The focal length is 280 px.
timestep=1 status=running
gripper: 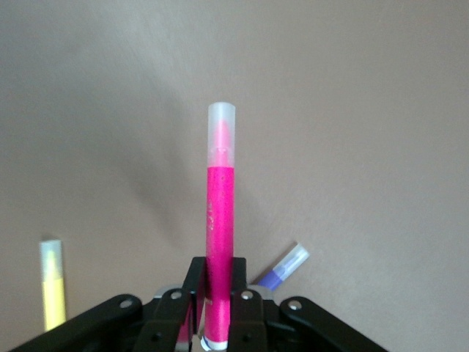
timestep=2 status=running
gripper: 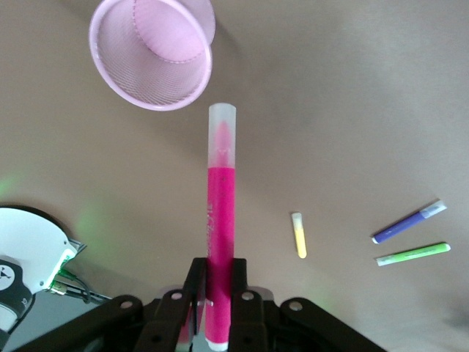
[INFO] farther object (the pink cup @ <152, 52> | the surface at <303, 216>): The surface at <303, 216>
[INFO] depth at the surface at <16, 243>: 460 millimetres
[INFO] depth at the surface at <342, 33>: 287 millimetres
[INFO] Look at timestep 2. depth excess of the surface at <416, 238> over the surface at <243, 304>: 419 millimetres
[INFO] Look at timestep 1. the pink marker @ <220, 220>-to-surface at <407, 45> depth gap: 126 millimetres
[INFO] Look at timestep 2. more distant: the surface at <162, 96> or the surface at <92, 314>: The surface at <162, 96>
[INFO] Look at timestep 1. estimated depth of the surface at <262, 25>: 271 millimetres
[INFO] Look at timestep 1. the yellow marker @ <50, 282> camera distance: 254 millimetres
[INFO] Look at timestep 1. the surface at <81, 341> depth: 90 millimetres
